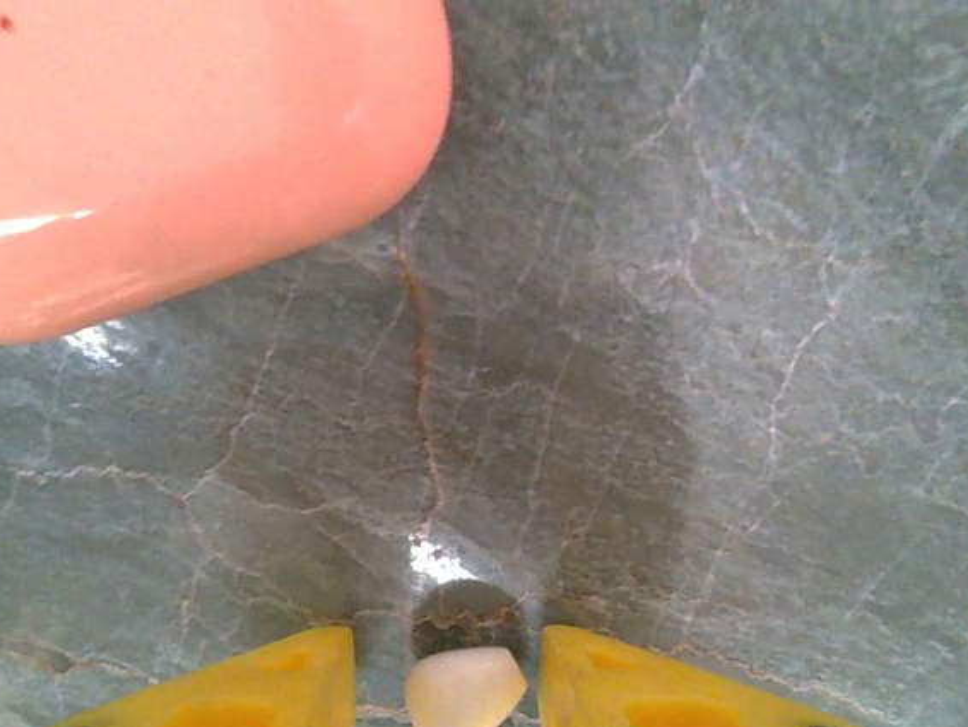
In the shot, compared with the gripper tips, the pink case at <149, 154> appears higher.
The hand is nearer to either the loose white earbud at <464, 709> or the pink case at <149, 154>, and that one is the loose white earbud.
